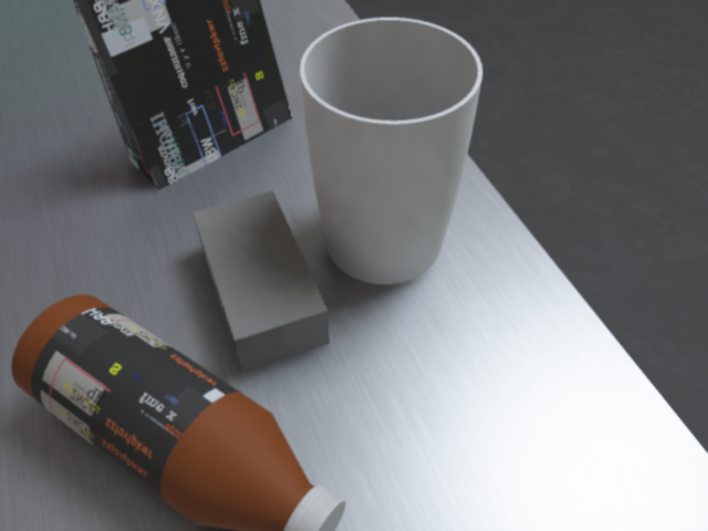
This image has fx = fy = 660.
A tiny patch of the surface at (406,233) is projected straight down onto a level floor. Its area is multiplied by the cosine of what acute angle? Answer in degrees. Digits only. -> 86
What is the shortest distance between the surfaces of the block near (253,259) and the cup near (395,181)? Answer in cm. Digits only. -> 2.0
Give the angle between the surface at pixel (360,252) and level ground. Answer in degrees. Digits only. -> 85
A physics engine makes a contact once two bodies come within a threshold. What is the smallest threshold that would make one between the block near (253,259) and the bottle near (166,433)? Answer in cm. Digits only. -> 2.1
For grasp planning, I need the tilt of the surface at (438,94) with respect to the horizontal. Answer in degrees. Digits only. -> 88
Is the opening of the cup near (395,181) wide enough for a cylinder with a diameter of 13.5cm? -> nope
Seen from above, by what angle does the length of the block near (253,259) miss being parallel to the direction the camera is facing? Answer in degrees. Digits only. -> 21
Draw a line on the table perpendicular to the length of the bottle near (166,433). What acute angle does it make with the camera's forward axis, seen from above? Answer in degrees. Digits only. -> 34
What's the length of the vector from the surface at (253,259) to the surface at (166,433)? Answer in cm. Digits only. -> 12.2
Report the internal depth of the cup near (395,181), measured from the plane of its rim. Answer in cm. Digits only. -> 12.2
